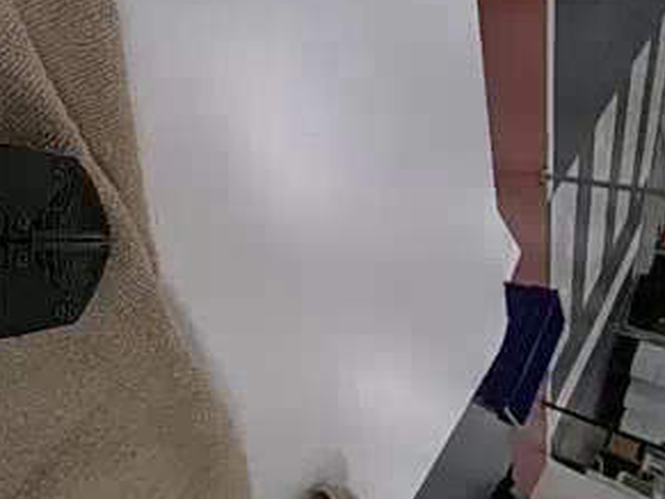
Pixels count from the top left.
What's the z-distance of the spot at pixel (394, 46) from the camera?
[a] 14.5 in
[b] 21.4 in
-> [a]
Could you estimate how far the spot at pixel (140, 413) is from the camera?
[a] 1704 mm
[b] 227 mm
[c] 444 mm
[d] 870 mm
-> [b]
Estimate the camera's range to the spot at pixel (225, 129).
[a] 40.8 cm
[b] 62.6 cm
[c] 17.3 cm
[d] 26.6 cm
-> [d]
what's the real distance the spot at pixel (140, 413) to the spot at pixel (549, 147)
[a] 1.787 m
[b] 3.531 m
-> [b]
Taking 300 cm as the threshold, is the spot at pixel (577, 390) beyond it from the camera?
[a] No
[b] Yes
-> [b]
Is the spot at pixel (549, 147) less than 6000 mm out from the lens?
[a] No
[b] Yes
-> [b]
